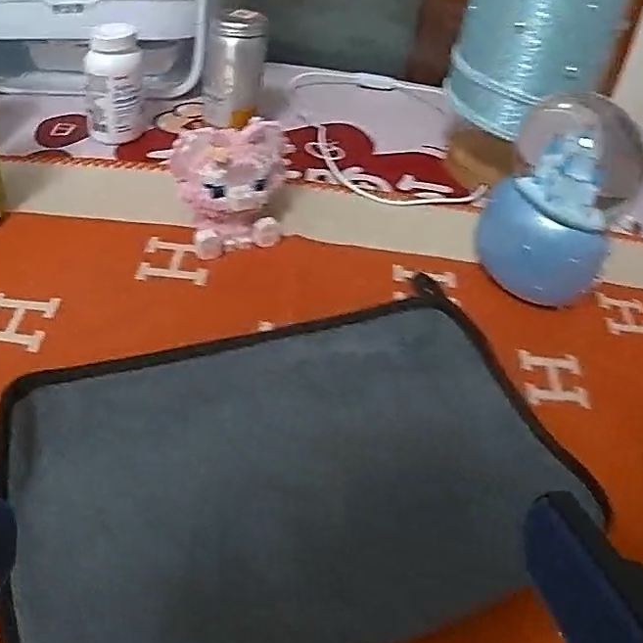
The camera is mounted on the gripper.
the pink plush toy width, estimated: 7.1 cm
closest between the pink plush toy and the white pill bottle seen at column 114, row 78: The pink plush toy
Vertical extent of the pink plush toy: 7.7 cm
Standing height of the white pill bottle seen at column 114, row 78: 9.9 cm
